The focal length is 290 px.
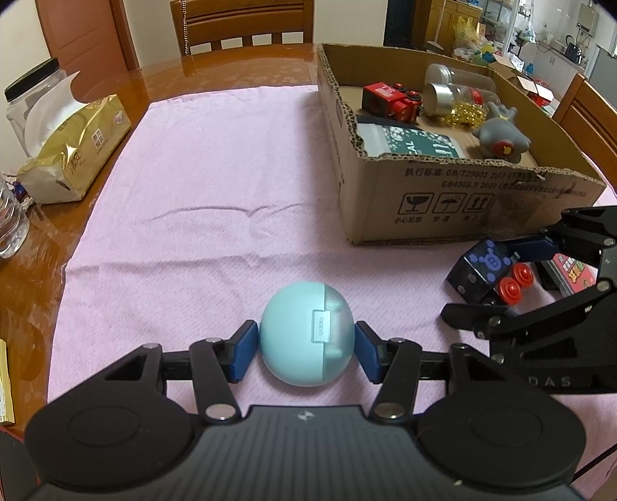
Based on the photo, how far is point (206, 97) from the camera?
1.049 ft

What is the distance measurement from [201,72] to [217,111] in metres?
0.176

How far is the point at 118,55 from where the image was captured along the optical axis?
125.8 centimetres

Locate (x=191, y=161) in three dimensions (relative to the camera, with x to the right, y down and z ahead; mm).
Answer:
(-107, -93, 246)

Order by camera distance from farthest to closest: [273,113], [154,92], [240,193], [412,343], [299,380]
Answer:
[154,92], [273,113], [240,193], [299,380], [412,343]

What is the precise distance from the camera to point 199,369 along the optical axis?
8.1cm

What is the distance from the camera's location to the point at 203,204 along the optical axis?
21.7 centimetres

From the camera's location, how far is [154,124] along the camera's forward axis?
0.961 ft

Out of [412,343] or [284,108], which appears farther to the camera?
[284,108]

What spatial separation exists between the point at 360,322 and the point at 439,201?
3.46 inches

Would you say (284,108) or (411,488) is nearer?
(411,488)

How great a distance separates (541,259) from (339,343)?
0.501 feet

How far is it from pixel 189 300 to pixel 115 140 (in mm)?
244

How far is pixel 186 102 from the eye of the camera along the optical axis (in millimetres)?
316

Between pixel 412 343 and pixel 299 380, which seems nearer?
pixel 412 343

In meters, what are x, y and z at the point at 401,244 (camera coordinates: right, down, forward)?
(0.068, -0.011, 0.195)

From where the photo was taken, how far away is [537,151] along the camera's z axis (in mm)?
232

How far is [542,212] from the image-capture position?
0.170 metres

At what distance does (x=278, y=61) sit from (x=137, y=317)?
0.441m

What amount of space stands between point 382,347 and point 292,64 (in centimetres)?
44.7

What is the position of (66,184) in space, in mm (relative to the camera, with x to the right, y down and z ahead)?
(-238, -75, 205)

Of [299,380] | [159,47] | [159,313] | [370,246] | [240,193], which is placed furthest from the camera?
[159,47]

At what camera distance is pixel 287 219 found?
20.7cm
